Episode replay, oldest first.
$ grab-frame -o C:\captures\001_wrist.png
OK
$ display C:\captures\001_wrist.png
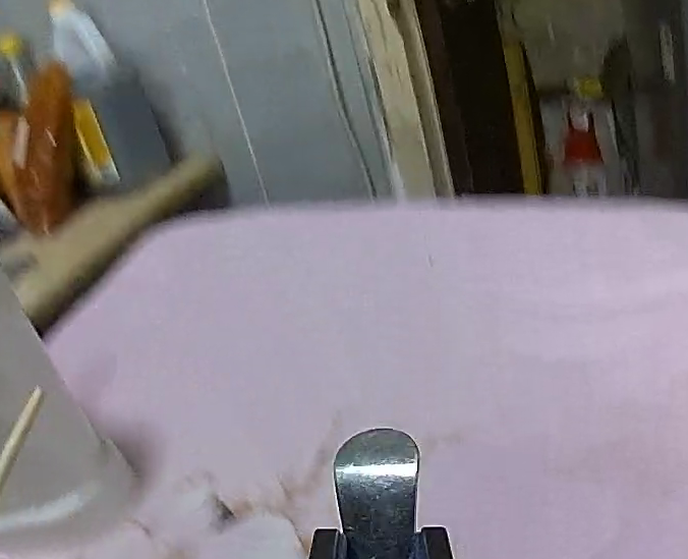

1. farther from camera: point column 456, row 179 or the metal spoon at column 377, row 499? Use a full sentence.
In this photo, of point column 456, row 179 and the metal spoon at column 377, row 499, the more distant one is point column 456, row 179.
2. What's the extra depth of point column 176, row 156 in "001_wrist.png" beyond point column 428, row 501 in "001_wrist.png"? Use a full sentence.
The front-to-back separation from point column 428, row 501 in "001_wrist.png" back to point column 176, row 156 in "001_wrist.png" is 549 millimeters.
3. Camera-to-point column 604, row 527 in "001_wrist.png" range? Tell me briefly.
Point column 604, row 527 in "001_wrist.png" sits 172 millimeters from the camera.
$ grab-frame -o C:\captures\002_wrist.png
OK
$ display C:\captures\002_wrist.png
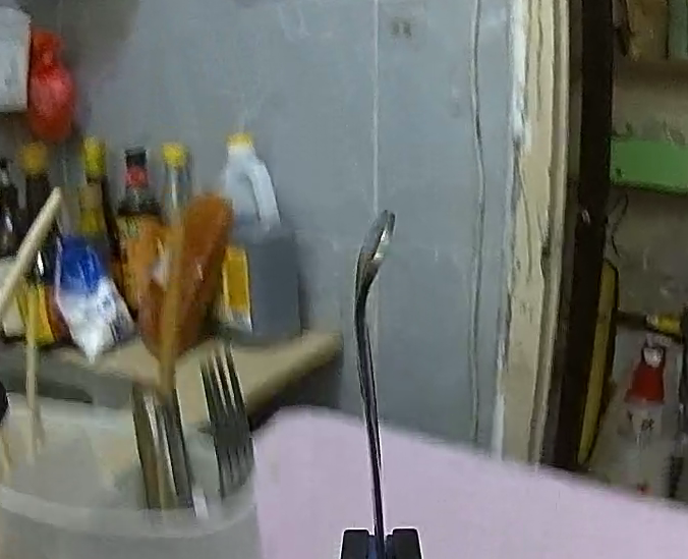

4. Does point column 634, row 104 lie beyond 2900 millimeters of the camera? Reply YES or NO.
NO.
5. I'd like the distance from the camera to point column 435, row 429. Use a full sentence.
Looking through the camera, point column 435, row 429 is about 756 millimeters away.
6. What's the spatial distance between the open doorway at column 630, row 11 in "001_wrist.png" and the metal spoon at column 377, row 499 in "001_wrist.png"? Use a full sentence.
The vector from the open doorway at column 630, row 11 in "001_wrist.png" to the metal spoon at column 377, row 499 in "001_wrist.png" has a length of 1325 millimeters.
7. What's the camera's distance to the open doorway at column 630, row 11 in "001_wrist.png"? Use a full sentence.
The camera is separated from the open doorway at column 630, row 11 in "001_wrist.png" by 1129 millimeters.
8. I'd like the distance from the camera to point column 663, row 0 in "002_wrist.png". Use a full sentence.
Point column 663, row 0 in "002_wrist.png" appears at a camera distance of 1576 millimeters.
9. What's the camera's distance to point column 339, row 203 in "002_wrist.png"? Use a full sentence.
The camera depth at point column 339, row 203 in "002_wrist.png" is 753 millimeters.
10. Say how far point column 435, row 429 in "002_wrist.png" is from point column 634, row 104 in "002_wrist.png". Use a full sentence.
The distance of point column 435, row 429 in "002_wrist.png" from point column 634, row 104 in "002_wrist.png" is about 1442 millimeters.
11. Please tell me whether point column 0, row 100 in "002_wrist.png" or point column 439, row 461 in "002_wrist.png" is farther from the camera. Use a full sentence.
Between point column 0, row 100 in "002_wrist.png" and point column 439, row 461 in "002_wrist.png", the object deeper in the scene is point column 0, row 100 in "002_wrist.png".
